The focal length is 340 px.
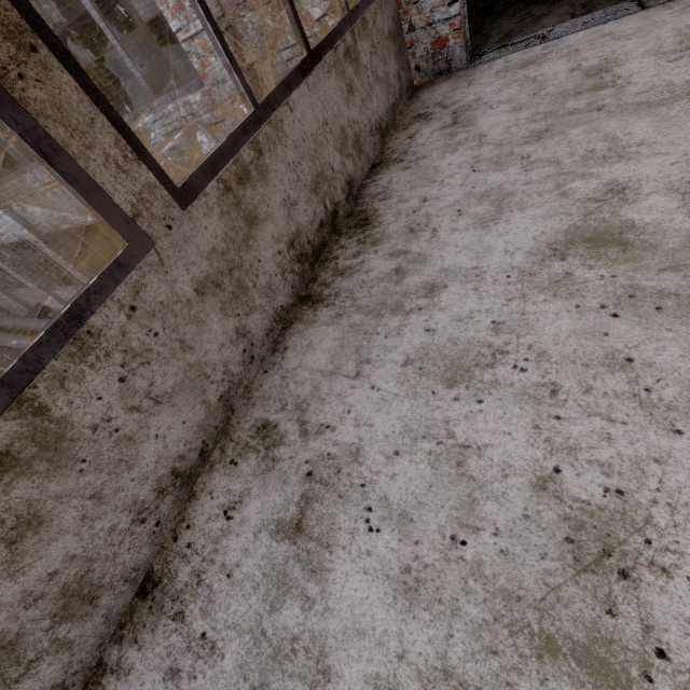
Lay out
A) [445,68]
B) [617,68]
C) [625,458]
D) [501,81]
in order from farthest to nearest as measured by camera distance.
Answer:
[445,68] > [501,81] > [617,68] > [625,458]

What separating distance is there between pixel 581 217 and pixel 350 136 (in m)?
1.71

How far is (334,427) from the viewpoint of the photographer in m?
1.50

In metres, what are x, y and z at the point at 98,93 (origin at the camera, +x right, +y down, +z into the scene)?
(-0.86, -0.88, 1.20)

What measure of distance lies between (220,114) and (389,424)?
505cm

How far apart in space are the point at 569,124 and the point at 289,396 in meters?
2.38

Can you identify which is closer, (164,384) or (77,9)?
(164,384)

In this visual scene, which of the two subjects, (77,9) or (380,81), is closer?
(380,81)

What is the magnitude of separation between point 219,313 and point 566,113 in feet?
8.23

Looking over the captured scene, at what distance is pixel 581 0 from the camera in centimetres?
319

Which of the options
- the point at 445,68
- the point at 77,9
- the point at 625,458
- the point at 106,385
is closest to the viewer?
the point at 625,458

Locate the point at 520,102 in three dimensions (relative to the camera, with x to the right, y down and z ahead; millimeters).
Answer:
(1290, -1783, 2541)

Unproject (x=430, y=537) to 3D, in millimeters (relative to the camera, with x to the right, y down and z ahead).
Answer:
(278, 624, 1119)

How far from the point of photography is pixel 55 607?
1.17m

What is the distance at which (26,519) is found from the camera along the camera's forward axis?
1.09 meters

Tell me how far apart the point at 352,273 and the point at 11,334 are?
60.1 ft

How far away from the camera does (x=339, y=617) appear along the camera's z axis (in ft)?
3.56

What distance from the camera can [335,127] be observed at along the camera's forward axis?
2406 millimetres

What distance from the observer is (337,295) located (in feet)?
6.66

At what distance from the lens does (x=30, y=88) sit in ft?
3.39

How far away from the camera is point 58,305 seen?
1394 centimetres

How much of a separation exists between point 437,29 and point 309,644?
445 cm

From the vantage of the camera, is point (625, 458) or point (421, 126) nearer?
point (625, 458)
